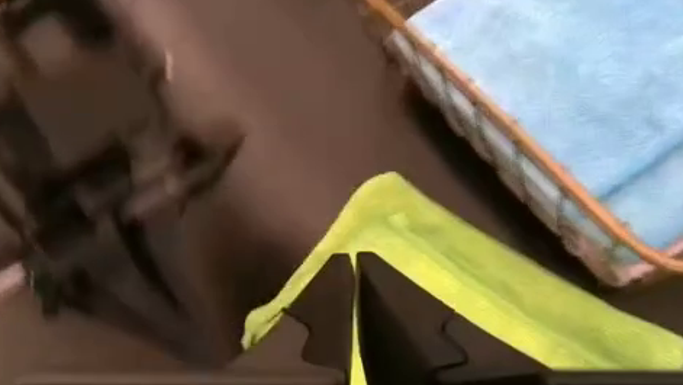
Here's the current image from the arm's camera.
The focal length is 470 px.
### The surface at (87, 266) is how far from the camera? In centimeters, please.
19.0

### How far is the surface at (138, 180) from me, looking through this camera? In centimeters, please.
20.8

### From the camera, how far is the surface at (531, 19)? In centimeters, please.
29.3

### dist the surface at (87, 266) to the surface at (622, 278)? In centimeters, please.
26.1

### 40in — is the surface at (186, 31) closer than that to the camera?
Yes

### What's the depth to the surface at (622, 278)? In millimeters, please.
255

